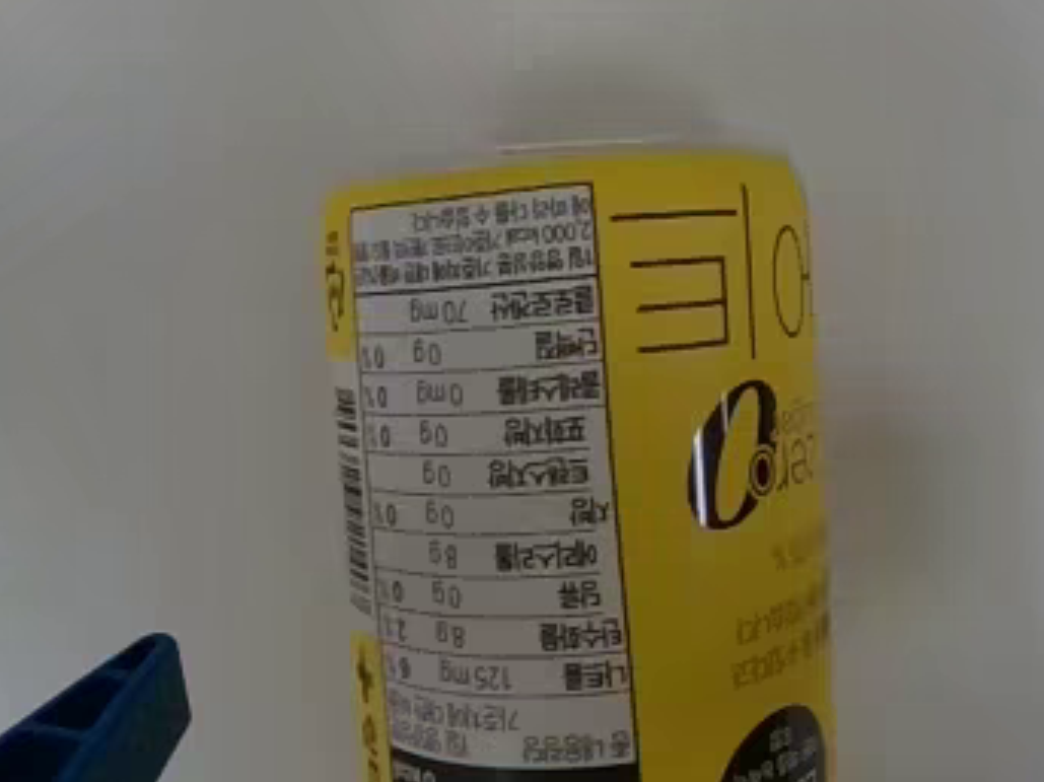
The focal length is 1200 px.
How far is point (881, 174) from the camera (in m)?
0.187
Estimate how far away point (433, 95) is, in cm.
18.8
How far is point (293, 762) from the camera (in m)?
0.191
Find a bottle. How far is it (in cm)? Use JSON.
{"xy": [588, 713], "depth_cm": 13.2}
